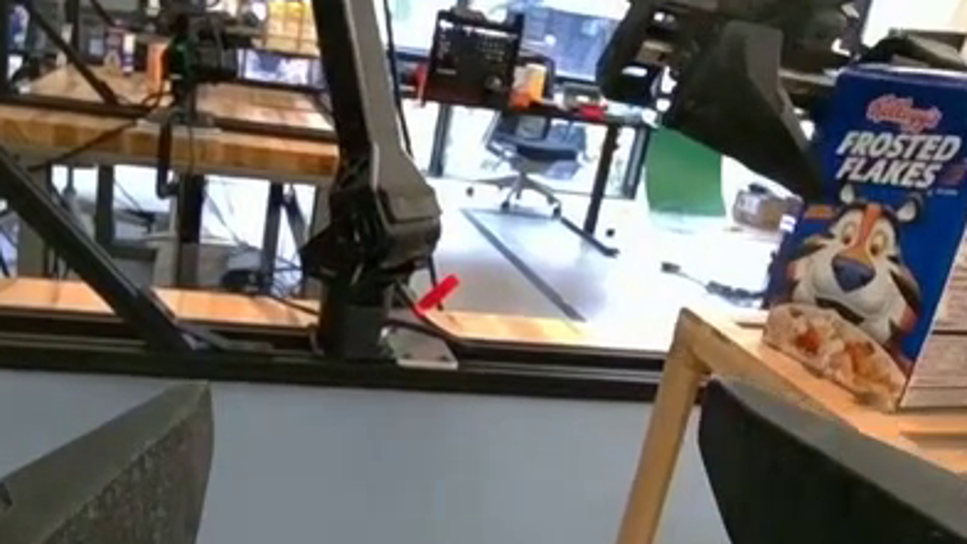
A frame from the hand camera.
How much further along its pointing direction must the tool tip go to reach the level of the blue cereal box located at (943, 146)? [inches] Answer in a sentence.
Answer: Along the tool axis, the blue cereal box located at (943, 146) sits beyond the tool tip by 7.3 inches.
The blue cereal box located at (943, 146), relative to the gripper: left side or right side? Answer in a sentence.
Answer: Compared with the jaws, the blue cereal box located at (943, 146) is off to the right.
